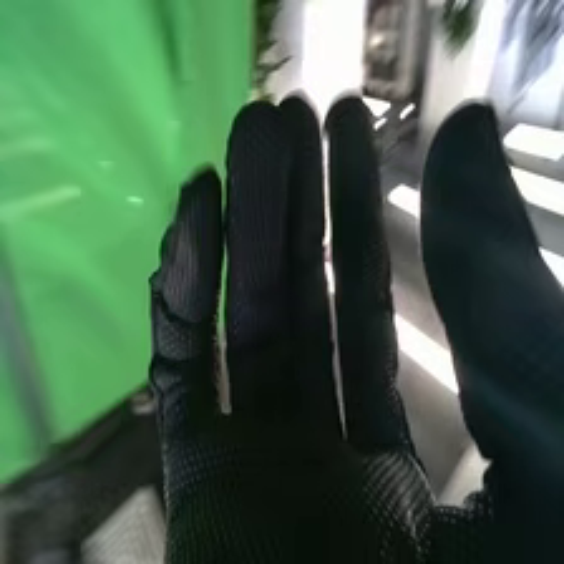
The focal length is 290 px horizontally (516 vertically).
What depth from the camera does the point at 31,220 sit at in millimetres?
921

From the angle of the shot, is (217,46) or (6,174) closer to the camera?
(6,174)

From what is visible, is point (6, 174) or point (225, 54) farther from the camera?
point (225, 54)

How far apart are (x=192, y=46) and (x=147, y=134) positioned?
292 millimetres

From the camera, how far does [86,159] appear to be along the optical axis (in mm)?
1018

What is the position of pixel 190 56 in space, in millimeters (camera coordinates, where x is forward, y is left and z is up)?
(1224, 410, 544)

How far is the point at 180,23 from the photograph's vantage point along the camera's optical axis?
1163mm

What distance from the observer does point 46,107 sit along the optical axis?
909 millimetres

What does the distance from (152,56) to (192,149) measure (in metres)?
0.28

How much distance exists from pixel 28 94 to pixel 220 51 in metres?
0.72

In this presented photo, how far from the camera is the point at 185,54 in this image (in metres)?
1.21

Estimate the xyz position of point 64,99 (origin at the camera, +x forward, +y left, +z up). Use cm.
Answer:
(94.0, 73.6, 33.9)

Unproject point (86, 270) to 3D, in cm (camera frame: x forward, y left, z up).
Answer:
(107.5, 75.4, 2.0)

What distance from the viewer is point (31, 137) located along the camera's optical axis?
89.1cm

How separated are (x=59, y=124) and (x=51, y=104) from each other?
0.04 m

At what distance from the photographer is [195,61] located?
1.24 m

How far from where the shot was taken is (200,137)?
1.35m

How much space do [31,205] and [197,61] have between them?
2.254ft

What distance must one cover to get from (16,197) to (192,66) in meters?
0.68

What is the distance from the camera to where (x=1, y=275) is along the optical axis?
883 mm
